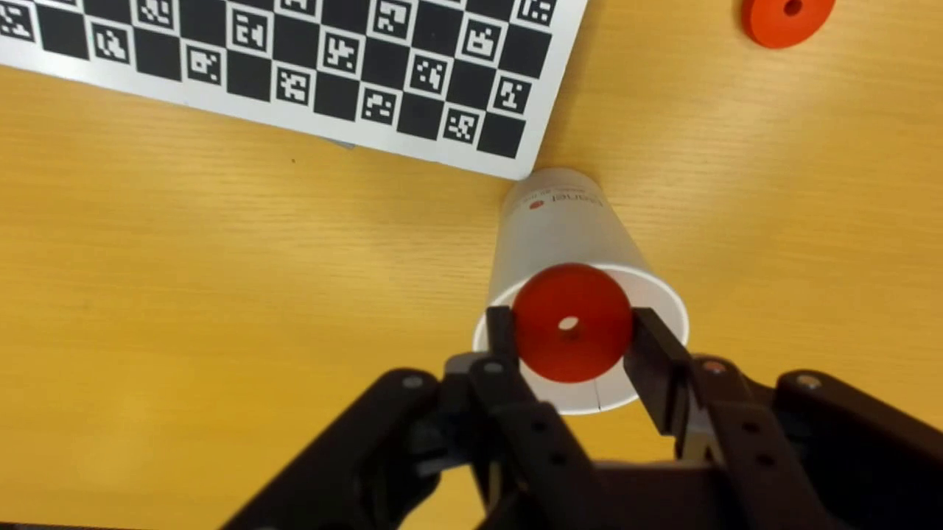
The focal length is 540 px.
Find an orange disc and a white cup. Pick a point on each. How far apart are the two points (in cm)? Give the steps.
Orange disc: pixel (571, 302), depth ≈ 15.9 cm
White cup: pixel (561, 225), depth ≈ 22.0 cm
Gap in the image plane ≈ 2.9 cm
Depth gap = 22.0 − 15.9 = 6.1 cm
Total distance = √(gap in the image plane² + depth gap²) = √(2.9² + 6.1²) = 6.8 cm
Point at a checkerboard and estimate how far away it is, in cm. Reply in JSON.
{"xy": [414, 78], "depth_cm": 25.0}
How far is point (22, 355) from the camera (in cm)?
38.7
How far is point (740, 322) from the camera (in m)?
0.366
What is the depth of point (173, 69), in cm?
24.7
